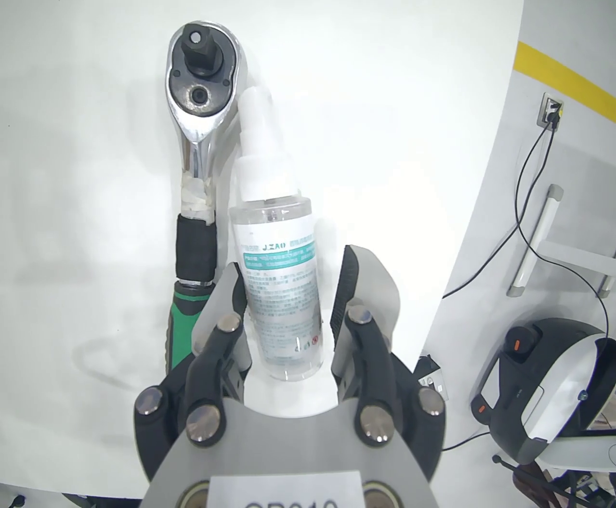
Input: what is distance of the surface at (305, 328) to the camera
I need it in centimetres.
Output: ~10.4 centimetres
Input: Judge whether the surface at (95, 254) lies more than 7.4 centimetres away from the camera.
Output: Yes
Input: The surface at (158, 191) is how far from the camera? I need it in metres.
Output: ~0.117 metres
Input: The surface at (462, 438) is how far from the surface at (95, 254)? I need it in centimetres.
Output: ~177.8 centimetres
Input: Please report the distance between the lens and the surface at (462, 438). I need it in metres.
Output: ~1.223 metres
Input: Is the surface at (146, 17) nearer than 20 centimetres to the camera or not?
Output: Yes
